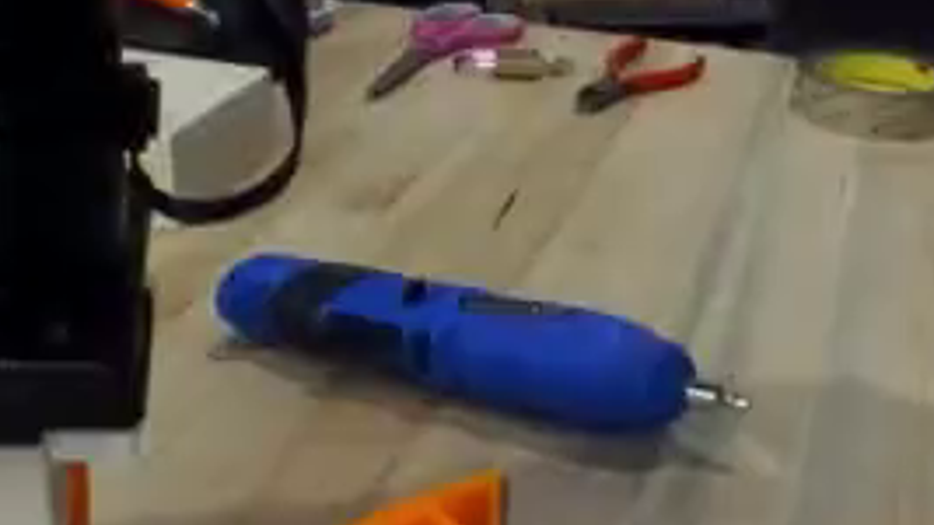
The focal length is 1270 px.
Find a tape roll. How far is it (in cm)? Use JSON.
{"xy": [879, 96], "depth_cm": 79.2}
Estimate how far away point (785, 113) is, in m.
0.828
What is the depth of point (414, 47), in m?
0.903
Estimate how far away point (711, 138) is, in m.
0.788
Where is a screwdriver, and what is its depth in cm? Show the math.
Position in the image: (561, 362)
Endpoints: (224, 279), (743, 409)
Size in pixels = sqrt((743 - 224)^2 + (409 - 279)^2) = 535 px
True size ≈ 22.5 cm
Distance from the camera = focal length * true size / size in pixels = 1270 * 22.5 / 535 = 53.4 cm
